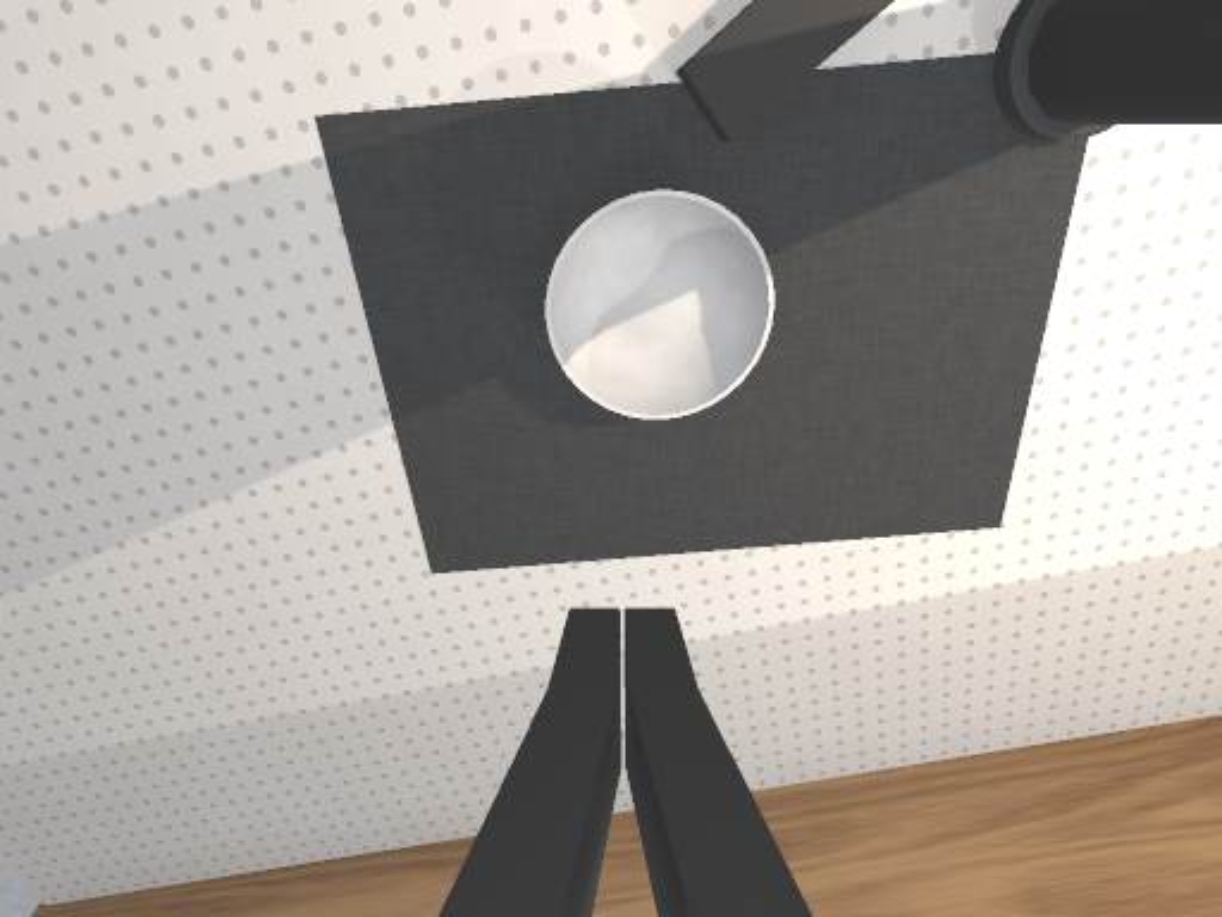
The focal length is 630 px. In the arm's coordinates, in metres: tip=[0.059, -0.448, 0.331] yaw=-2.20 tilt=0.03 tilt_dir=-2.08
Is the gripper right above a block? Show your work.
Block: pixel (767, 56)
Where the gripper would land: (602, 287)
Offset right in the picture ~ 0.090 m
Offset up in the picture ~ 0.124 m
Picture right, in the arm's axes = (cos(yaw), sin(yaw)) = (cos(-2.20), sin(-2.20)) = (-0.589, -0.808)
Picture up, in the arm's axes = (-sin(yaw), cos(yaw)) = (0.808, -0.589)
Move = offset right * picture right + offset up * picture up = 0.090 * (-0.589, -0.808) + 0.124 * (0.808, -0.589) = (0.047, -0.146) m
Target = tip + move = (0.059, -0.448) + (0.047, -0.146) = (0.106, -0.594) m
Distance to move = sqrt(0.047**2 + (-0.146)**2) = 0.153 m
Lined up (within 0.02 m)? 0.153 >= 0.02, so no
